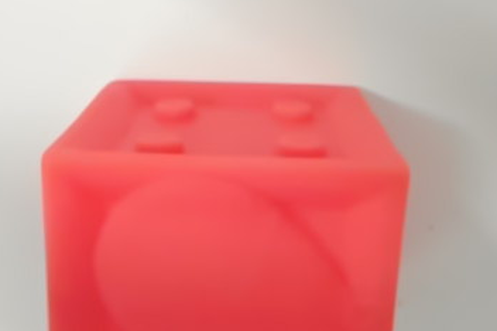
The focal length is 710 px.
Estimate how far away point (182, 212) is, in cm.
10.5
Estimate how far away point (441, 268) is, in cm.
16.6
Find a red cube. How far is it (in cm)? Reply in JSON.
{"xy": [226, 217], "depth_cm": 10.5}
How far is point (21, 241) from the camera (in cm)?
16.4
